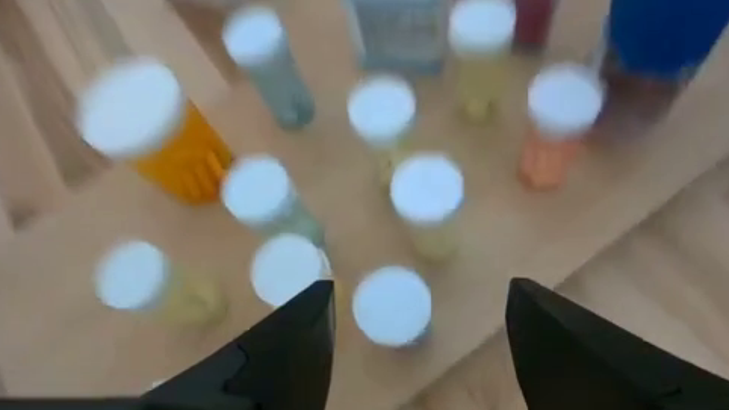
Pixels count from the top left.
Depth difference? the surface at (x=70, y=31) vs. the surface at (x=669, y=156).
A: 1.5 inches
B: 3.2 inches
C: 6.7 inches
C: 6.7 inches
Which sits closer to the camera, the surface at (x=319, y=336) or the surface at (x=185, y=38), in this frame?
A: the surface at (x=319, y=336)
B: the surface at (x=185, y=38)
A: the surface at (x=319, y=336)
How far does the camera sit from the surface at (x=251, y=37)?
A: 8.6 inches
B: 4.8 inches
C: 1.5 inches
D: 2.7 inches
A: 8.6 inches
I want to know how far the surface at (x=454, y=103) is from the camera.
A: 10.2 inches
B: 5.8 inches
A: 10.2 inches
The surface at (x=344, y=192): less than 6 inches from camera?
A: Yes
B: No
B: No
